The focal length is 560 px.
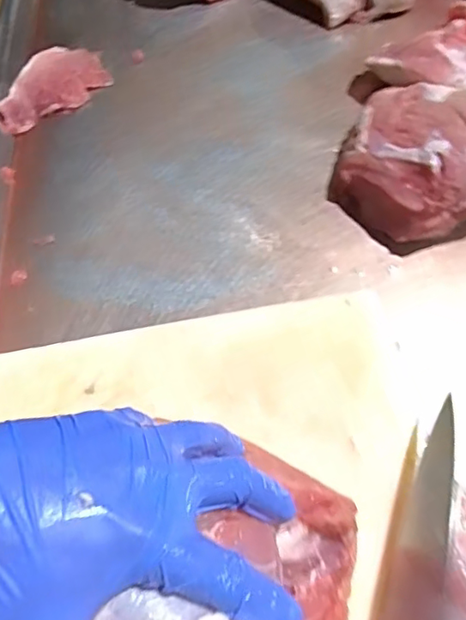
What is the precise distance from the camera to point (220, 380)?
1.262ft

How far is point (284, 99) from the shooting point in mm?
704

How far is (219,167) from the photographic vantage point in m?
0.648

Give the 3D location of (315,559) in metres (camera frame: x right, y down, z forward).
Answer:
(0.044, 0.132, 0.306)

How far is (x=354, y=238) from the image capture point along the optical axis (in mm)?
597

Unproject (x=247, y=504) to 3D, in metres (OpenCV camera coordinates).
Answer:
(0.007, 0.087, 0.255)

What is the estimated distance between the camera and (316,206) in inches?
24.27

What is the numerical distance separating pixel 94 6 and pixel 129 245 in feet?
1.487

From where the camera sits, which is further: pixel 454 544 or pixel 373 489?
pixel 373 489

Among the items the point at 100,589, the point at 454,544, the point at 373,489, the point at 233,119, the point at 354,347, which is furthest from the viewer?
the point at 233,119

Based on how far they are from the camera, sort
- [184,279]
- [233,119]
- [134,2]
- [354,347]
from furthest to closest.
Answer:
[134,2] > [233,119] > [184,279] > [354,347]

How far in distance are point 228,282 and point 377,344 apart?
0.721 ft

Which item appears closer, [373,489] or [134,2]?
[373,489]

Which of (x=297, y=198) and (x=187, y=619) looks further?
(x=297, y=198)

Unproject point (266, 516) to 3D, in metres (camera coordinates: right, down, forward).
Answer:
(0.016, 0.097, 0.269)

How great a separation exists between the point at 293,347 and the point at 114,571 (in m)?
0.212

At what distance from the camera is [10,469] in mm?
217

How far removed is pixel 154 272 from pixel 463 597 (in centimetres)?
40.5

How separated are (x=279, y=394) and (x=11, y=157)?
480mm

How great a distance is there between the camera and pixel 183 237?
23.91 inches

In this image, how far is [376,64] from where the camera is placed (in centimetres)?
65.6

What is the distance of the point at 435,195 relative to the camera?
540mm

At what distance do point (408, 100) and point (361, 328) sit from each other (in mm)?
317
